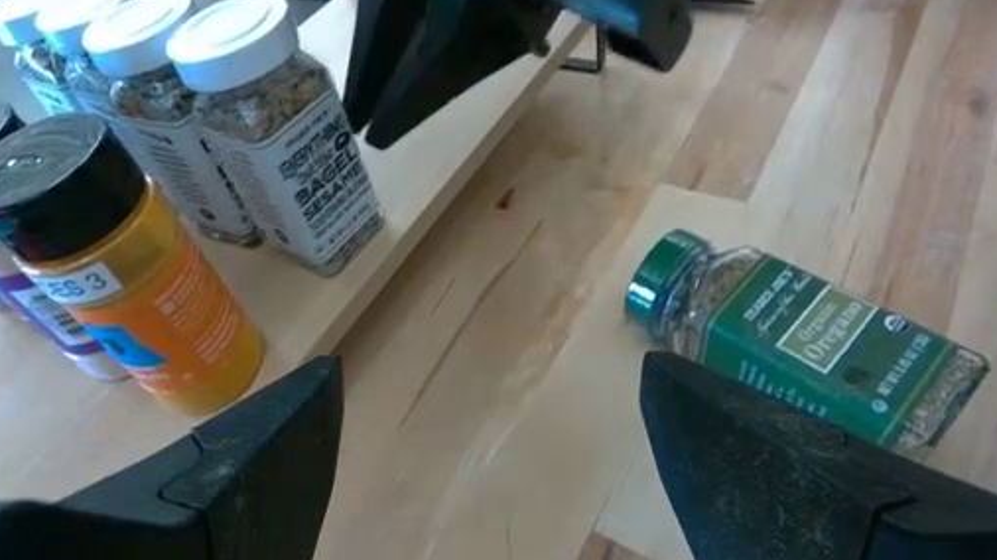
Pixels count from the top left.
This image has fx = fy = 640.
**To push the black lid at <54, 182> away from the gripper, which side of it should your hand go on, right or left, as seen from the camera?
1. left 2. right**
2.

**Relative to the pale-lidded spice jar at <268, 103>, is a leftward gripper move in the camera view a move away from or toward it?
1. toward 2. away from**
1.

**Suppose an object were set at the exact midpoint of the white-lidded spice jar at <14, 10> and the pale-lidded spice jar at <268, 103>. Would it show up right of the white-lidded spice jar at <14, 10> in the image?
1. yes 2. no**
1.

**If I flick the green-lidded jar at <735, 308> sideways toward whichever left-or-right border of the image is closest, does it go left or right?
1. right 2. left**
1.

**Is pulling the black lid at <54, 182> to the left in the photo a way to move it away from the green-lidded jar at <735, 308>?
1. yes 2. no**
1.

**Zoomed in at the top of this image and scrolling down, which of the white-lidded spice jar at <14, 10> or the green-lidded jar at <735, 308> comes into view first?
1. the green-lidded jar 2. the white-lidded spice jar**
2.

